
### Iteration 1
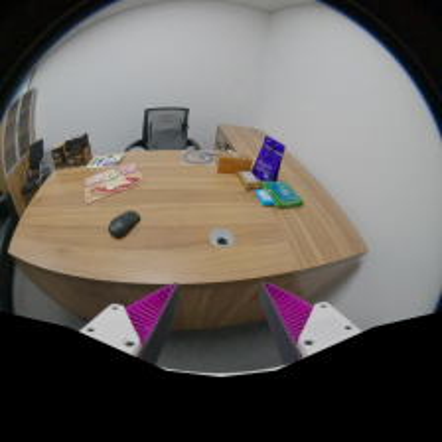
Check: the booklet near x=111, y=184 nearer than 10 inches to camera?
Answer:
no
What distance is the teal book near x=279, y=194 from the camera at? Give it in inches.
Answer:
25.7

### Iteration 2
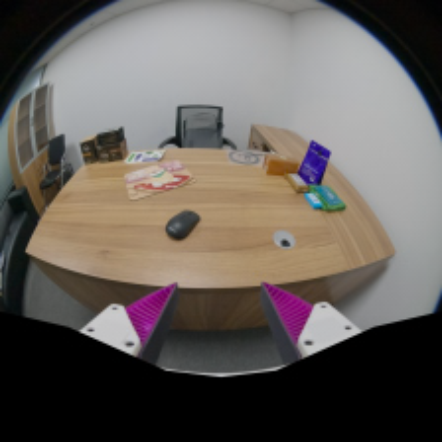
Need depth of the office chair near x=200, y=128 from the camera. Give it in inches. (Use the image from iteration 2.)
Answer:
51.3
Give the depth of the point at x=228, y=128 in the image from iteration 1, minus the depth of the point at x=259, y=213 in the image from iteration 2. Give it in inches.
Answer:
33.4

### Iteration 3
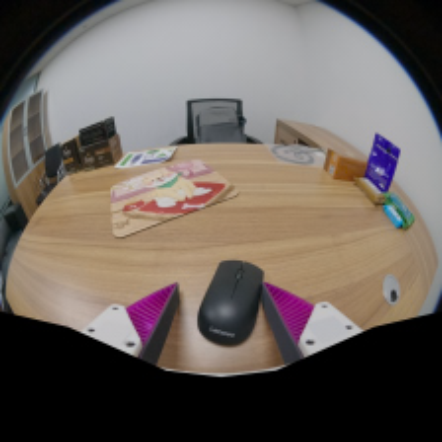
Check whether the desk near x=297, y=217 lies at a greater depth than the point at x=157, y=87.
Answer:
no
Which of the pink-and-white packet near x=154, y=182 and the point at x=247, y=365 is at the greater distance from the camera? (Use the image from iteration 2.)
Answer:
point at x=247, y=365
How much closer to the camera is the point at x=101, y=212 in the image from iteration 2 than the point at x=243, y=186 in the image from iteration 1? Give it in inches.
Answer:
8.9
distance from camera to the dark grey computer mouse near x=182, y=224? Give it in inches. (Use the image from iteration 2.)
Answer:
17.4
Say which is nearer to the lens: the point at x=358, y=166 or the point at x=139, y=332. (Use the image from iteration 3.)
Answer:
point at x=139, y=332
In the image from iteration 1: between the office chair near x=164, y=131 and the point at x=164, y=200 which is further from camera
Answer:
office chair near x=164, y=131
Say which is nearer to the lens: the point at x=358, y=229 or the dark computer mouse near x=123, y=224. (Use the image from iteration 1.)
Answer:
dark computer mouse near x=123, y=224
